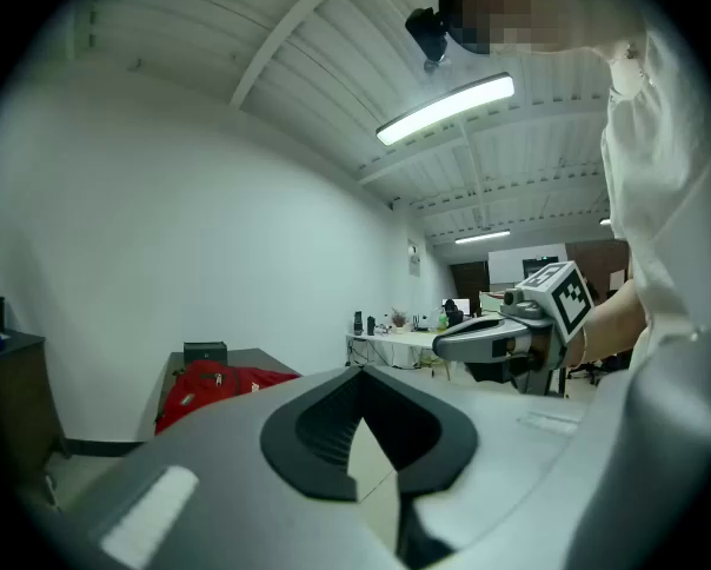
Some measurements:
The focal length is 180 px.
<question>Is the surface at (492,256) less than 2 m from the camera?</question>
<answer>No</answer>
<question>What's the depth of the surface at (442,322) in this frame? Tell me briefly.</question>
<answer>It's 2.43 m away.</answer>
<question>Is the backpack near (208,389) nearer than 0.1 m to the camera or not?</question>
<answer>No</answer>
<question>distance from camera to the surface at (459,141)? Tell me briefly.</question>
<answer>Looks like 1.37 m.</answer>
